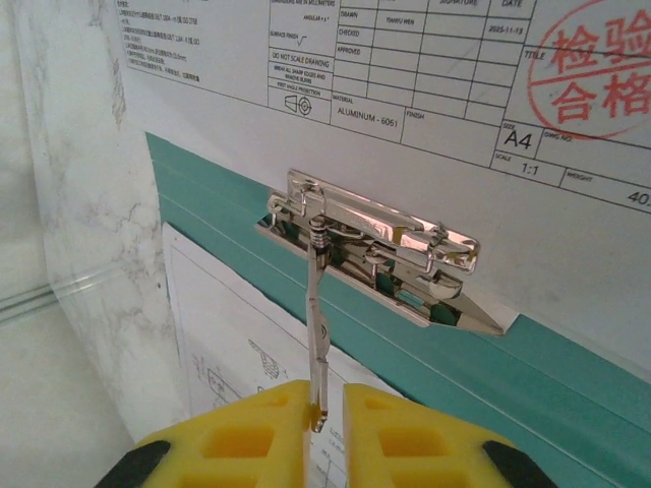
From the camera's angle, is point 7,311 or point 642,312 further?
point 7,311

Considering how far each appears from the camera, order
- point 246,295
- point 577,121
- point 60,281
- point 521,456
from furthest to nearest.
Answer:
point 60,281, point 246,295, point 577,121, point 521,456

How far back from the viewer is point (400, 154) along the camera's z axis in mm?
113

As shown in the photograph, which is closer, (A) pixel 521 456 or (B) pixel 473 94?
(A) pixel 521 456

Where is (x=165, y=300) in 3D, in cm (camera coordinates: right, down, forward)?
(-11.8, 3.9, 29.4)

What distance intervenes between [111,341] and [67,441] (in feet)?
1.034

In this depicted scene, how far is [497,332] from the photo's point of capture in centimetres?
11.0

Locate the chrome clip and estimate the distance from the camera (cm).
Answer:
(372, 248), 13.0 cm

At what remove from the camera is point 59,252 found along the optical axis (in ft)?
1.705

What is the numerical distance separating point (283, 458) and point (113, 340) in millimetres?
482

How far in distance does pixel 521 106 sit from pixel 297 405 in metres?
0.079

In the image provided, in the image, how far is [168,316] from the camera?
0.303 m

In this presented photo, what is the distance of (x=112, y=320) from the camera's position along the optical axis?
0.440 metres

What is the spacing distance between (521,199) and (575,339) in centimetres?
3.7

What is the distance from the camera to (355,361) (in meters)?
0.159

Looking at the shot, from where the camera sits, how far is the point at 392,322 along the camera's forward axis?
13.7 centimetres

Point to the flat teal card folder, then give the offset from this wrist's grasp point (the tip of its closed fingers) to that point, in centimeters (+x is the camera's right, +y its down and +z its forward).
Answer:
(569,381), offset (6.2, -0.2, 0.8)

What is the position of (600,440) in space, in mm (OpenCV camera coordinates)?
(70, 49, 100)

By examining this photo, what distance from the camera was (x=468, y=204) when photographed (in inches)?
4.09
